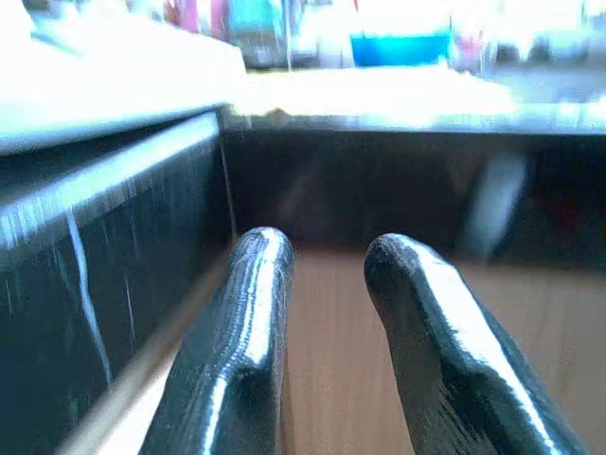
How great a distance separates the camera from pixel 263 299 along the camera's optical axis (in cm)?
6.6

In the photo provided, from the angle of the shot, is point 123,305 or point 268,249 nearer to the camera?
point 268,249

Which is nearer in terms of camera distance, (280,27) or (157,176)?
(157,176)

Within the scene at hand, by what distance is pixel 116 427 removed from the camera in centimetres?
18.5

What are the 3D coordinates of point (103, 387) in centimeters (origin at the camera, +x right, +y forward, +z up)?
(-9.3, 17.7, -7.4)

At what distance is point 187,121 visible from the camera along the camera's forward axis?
249 mm

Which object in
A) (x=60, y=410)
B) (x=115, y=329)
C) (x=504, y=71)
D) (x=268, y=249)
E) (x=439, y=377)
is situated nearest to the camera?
(x=439, y=377)

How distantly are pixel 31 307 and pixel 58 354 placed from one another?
2.4 cm

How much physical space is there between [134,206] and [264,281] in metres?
0.144

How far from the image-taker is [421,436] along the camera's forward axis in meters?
0.067

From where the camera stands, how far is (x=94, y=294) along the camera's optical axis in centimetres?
16.7

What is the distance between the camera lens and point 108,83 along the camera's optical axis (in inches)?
7.81

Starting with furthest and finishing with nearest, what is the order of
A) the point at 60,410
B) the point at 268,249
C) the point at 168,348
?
the point at 168,348, the point at 60,410, the point at 268,249

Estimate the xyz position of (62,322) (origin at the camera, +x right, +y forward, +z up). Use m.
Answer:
(-0.096, 0.152, -0.038)

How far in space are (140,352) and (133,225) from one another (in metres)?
0.067

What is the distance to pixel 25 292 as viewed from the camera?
13.6 cm

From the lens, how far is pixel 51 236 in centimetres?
14.5

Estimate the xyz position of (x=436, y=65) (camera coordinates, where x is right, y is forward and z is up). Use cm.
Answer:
(20.3, 59.6, 24.9)

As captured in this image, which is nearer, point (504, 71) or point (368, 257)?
point (368, 257)

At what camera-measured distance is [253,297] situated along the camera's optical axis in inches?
2.61

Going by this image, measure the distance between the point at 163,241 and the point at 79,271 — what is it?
60mm

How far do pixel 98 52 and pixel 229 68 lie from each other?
12.5 cm
